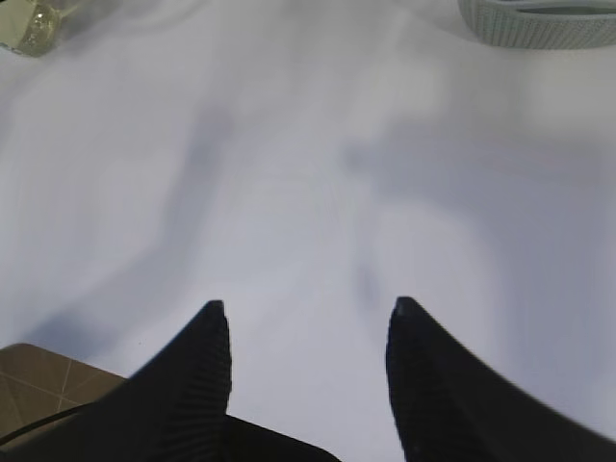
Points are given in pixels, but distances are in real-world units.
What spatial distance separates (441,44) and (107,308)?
0.382 meters

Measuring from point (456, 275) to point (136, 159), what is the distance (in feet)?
1.029

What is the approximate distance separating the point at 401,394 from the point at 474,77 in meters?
0.335

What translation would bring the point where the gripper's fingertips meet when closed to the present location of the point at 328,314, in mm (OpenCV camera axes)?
(17, 58, 272)

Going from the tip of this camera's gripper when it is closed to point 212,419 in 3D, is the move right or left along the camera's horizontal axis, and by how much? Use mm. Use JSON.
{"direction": "left", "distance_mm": 19}

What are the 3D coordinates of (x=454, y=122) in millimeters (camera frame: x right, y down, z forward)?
(117, -73, 384)

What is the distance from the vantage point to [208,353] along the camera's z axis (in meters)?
0.097

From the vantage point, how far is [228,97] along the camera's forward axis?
441mm

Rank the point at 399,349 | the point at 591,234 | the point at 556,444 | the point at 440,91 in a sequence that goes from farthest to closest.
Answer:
the point at 440,91 > the point at 591,234 > the point at 399,349 > the point at 556,444

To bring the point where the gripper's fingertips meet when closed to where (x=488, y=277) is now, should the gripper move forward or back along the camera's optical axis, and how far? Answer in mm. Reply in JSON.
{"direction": "forward", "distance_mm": 243}

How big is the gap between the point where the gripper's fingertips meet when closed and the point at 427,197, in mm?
281

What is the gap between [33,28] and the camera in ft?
1.595

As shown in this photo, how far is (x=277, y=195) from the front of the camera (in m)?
0.417

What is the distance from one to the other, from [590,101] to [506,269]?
0.142 metres

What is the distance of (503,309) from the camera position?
358mm

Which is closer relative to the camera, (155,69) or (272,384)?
(272,384)

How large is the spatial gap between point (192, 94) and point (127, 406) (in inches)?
16.26

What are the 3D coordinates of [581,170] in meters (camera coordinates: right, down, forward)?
(0.203, -0.032, 0.355)

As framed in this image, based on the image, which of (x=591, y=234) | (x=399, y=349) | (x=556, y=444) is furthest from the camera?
(x=591, y=234)

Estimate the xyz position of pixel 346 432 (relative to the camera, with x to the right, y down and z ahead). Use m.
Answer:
(0.030, 0.175, 0.379)

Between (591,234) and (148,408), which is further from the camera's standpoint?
(591,234)

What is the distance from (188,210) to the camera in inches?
17.26

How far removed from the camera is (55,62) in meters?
0.500

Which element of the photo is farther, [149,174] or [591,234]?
[149,174]

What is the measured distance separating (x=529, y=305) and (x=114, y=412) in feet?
1.129

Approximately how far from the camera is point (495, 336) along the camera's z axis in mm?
358

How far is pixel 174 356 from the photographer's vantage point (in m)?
0.089
